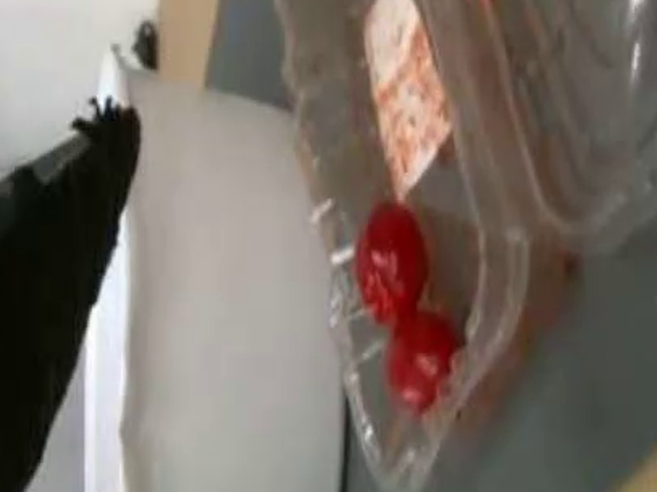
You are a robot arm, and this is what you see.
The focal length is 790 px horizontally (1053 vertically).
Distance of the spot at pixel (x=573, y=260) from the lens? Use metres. I'd estimate 0.196 m.
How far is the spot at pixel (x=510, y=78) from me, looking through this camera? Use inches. Approximately 8.0 in.
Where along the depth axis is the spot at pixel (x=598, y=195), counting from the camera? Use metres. 0.180 m, roughly.
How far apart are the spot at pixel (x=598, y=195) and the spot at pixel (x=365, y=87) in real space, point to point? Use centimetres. 12.5 cm or so.
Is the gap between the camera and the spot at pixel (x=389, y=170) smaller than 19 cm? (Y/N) N
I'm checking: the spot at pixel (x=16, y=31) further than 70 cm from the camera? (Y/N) Y
